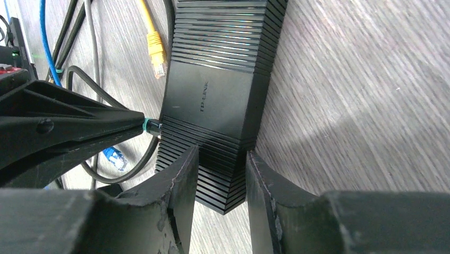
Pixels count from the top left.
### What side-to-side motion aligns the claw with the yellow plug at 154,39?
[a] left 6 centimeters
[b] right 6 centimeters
[a]

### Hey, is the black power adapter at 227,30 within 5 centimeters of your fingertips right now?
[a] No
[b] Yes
[a]

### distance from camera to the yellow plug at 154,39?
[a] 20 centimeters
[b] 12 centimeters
[a]

